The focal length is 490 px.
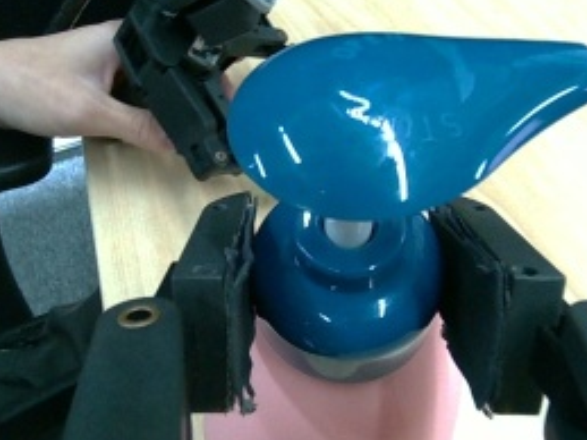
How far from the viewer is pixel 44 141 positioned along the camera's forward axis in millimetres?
318

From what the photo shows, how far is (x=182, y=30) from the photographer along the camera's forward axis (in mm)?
246

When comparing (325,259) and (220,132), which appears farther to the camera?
(220,132)

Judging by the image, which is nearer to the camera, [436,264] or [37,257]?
[436,264]

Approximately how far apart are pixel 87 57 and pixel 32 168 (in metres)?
0.090

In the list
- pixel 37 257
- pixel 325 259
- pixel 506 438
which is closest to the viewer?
pixel 325 259

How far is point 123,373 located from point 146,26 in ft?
0.711

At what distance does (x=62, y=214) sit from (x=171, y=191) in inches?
38.58

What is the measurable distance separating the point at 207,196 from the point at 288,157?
0.805 ft

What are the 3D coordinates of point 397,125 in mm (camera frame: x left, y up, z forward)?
(-13, 12, 62)

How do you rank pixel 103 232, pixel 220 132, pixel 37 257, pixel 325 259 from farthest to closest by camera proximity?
pixel 37 257 > pixel 103 232 > pixel 220 132 > pixel 325 259

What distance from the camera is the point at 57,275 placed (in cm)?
107.9

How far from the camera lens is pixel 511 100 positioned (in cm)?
6.5

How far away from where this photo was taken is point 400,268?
0.087 meters

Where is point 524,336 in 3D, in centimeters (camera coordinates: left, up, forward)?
(-3.5, -1.8, 7.5)

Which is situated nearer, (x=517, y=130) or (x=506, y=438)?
(x=517, y=130)

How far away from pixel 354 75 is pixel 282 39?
0.876 ft

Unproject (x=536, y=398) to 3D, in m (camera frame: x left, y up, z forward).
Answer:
(-0.039, -0.028, 0.079)

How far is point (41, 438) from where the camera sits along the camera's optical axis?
6.4 cm

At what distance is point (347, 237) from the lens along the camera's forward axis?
0.275 feet

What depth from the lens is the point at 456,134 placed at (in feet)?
0.208

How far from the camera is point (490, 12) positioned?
39.0 centimetres

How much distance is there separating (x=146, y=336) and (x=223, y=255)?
0.020m
